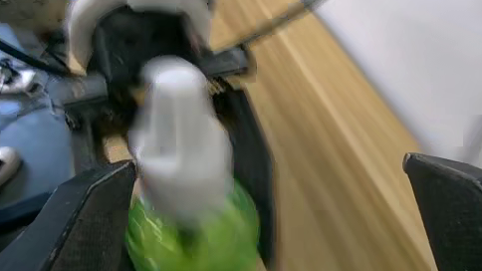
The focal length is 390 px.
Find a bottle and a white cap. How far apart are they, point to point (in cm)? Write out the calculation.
Bottle: pixel (194, 224), depth ~ 12.0 cm
White cap: pixel (178, 140), depth ~ 11.1 cm
Gap in the image plane ~ 2.6 cm
Depth gap = 12.0 - 11.1 = 0.9 cm
Total distance = sqrt(gap in the image plane**2 + depth gap**2) = sqrt(2.6**2 + 0.9**2) = 2.8 cm
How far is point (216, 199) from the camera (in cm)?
12.3
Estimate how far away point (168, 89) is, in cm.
10.7
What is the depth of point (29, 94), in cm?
126.2
